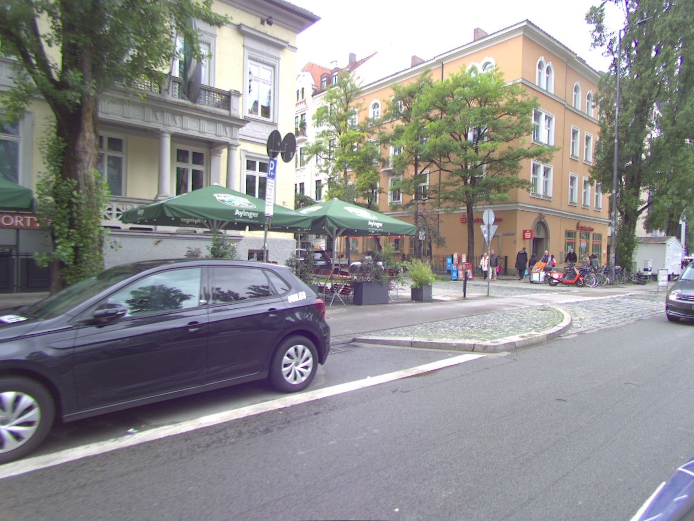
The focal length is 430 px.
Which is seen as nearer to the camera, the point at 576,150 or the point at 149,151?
the point at 149,151

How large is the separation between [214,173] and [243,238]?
2.56m

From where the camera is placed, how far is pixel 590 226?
124 ft

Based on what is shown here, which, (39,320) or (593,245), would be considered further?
(593,245)

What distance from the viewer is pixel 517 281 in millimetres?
24557

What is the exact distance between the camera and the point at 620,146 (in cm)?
2581

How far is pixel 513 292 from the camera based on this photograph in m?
16.9

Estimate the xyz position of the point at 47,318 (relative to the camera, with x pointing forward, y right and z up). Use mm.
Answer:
(3391, -2357, -443)

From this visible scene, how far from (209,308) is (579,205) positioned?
38.8 meters

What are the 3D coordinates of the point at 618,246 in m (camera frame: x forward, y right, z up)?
(25.15, 15.86, 0.77)

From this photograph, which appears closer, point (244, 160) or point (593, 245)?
point (244, 160)

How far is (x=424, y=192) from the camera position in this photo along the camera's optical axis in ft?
100

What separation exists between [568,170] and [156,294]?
37537 mm

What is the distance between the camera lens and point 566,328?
8.79m

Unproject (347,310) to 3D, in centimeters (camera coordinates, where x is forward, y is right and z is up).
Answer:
(1009, 2, -112)

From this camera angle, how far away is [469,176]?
28559 mm

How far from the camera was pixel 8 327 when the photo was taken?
315 cm

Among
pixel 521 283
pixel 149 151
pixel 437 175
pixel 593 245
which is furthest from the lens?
pixel 593 245

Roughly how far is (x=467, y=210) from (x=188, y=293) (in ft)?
102

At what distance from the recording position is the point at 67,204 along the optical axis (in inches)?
297

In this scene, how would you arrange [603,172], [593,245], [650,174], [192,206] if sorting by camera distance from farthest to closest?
1. [593,245]
2. [603,172]
3. [650,174]
4. [192,206]

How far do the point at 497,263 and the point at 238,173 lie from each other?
15636 mm

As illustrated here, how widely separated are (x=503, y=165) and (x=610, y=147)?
6034 mm
